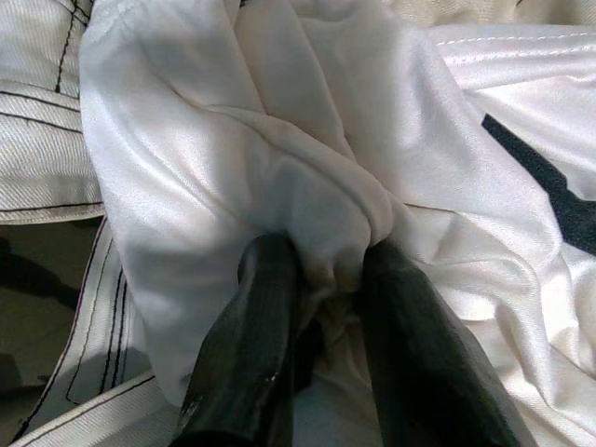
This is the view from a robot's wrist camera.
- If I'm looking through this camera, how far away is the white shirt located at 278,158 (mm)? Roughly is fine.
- 88 mm
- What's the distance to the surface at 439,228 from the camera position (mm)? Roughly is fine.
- 95 mm
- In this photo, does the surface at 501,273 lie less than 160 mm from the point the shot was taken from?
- yes
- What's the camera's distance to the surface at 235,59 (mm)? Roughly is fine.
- 93 mm
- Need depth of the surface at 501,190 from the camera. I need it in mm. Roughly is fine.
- 92 mm
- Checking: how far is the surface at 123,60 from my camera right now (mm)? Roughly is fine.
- 94 mm
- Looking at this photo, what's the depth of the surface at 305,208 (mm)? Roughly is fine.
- 83 mm
